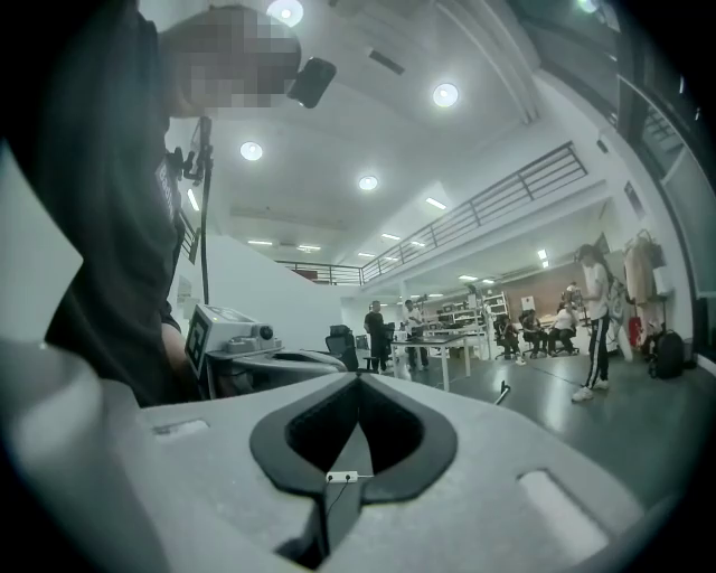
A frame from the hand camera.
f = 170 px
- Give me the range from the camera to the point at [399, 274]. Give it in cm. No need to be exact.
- 534 cm
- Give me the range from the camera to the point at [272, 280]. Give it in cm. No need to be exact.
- 367 cm
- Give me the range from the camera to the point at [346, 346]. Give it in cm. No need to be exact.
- 257 cm
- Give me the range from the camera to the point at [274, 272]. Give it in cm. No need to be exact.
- 379 cm
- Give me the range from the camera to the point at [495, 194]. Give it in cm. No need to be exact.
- 284 cm
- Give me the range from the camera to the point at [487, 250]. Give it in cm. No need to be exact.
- 315 cm
